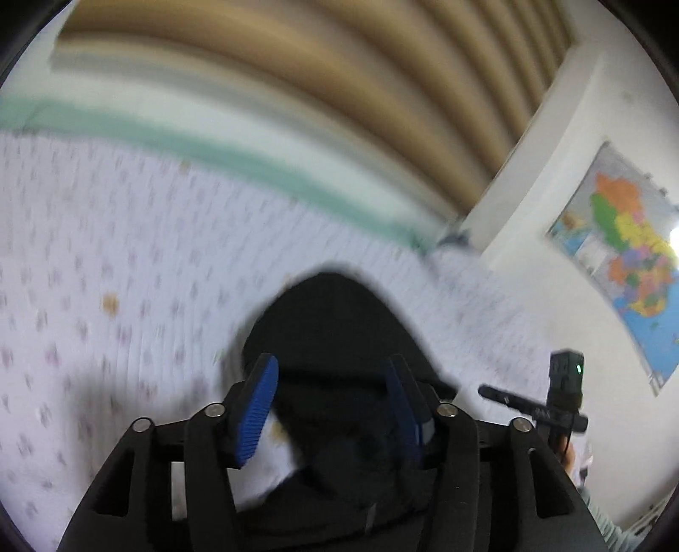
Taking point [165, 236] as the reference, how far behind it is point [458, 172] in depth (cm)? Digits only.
44

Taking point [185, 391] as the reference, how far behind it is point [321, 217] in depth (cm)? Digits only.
37

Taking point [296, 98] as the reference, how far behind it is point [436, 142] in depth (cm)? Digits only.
19

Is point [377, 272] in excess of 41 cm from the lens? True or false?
true

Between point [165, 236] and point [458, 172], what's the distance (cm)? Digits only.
81

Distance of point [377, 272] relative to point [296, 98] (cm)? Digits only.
40

